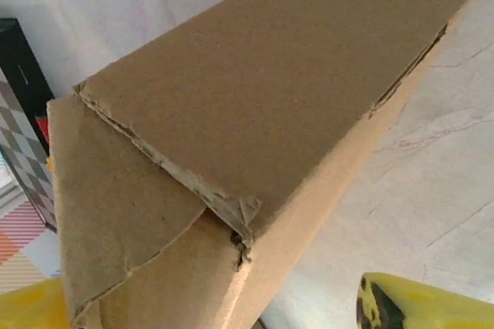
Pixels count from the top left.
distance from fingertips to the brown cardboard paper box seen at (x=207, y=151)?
My estimate: 3.3 cm.
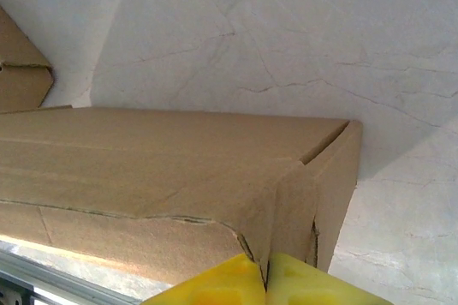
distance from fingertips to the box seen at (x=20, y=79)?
My estimate: 35.3 cm.
